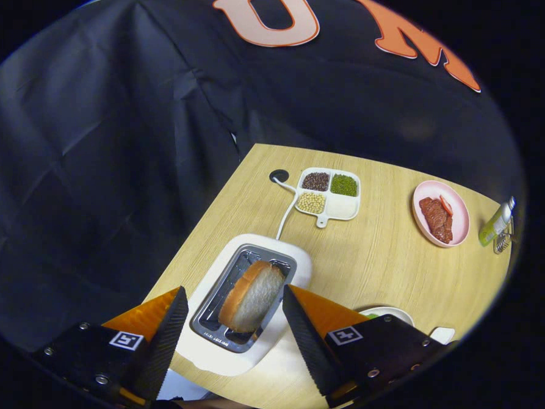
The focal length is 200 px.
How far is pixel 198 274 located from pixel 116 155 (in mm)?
535

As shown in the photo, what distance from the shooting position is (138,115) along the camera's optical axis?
544 mm

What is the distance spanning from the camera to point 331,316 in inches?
3.73

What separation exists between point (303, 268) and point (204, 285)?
127 millimetres

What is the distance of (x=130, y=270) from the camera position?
2.091 ft

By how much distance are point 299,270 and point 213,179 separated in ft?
2.737

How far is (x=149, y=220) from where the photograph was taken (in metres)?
0.694

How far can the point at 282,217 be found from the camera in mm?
437

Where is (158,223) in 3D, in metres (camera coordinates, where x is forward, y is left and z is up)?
(0.739, 0.474, -0.090)

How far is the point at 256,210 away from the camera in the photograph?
505 millimetres

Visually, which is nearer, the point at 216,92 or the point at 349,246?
the point at 349,246

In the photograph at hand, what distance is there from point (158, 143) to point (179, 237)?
0.500 meters

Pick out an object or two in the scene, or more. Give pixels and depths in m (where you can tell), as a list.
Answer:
- white toaster (219, 355): 0.158 m
- white dish (390, 311)
- round black port (278, 175): 0.572 m
- light wood-grain worktop (375, 267): 0.358 m
- tan crust (251, 296): 0.164 m
- round pink plate (441, 212)

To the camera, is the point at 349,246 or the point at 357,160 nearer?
the point at 349,246

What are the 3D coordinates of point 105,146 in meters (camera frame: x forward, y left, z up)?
(0.462, 0.535, 0.229)

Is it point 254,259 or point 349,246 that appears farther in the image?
point 349,246

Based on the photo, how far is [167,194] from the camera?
0.753 meters

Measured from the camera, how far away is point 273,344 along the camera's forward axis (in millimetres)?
165
